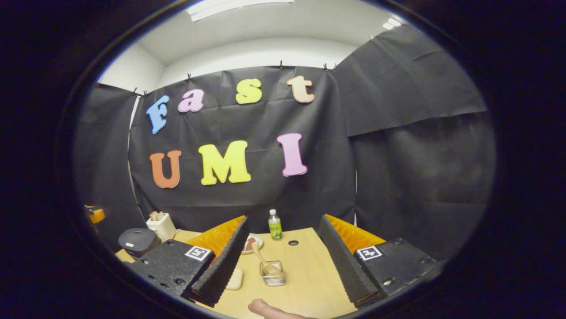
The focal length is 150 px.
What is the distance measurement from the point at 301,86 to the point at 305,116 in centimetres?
29.4

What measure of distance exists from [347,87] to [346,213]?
106.0 centimetres

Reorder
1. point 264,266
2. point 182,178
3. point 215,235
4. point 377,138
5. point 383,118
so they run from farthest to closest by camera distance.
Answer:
point 182,178
point 377,138
point 383,118
point 264,266
point 215,235

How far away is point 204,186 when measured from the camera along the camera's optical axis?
85.1cm

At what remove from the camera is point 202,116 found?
2.807 ft

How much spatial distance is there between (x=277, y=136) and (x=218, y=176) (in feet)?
1.637

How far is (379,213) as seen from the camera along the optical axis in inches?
26.76

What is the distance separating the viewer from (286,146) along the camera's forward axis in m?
0.911

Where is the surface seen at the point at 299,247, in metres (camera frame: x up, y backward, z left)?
(-0.478, -0.581, -0.080)

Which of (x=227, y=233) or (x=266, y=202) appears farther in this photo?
(x=266, y=202)

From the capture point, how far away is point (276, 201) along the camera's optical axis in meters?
0.910

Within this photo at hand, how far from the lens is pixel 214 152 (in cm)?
88.0

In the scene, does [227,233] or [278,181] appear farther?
[278,181]

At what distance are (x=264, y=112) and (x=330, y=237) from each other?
0.963m

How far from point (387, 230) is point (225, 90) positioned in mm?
1552

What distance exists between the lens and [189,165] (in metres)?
0.836

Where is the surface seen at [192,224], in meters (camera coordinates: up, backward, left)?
(-0.523, -0.795, 0.673)

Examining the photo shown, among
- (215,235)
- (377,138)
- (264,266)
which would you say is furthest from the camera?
(377,138)

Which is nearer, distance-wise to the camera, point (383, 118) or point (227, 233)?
point (227, 233)

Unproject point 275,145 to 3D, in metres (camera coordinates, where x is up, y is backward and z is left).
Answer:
(0.124, -0.922, 0.050)

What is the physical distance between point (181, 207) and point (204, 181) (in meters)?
0.312

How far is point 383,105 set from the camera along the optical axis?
572 millimetres

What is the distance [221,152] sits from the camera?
889mm
